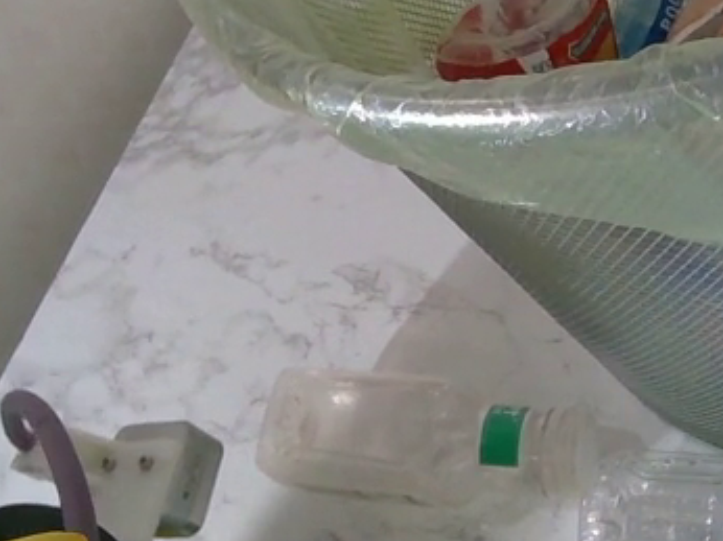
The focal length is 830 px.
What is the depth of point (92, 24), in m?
0.748
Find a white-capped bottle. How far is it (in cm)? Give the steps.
Location: (364, 435)
Opposite edges: (422, 501), (438, 381)
Size in pixels = √((438 − 422)² + (501 − 381)²) = 121 px
True size ≈ 5.7 cm
Depth = focal length × true size / size in pixels = 830 × 5.7 / 121 = 39.1 cm
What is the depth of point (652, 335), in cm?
23.9
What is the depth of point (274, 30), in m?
0.190
